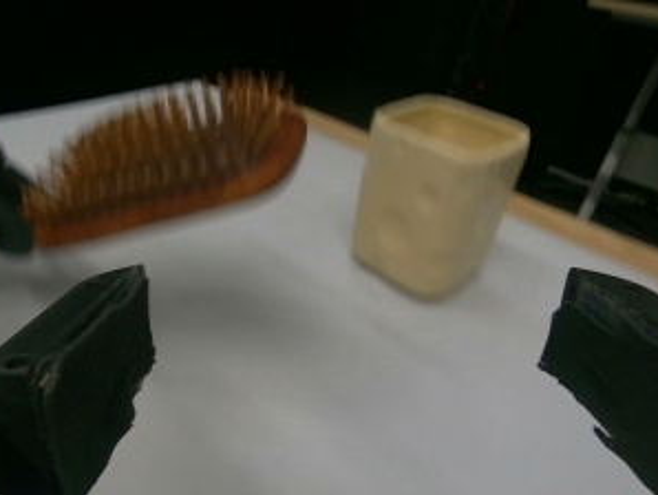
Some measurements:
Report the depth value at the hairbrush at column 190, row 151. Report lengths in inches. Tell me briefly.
About 8.2 inches.
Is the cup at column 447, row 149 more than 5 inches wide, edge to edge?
no
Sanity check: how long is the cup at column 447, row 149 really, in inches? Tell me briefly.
around 5.3 inches
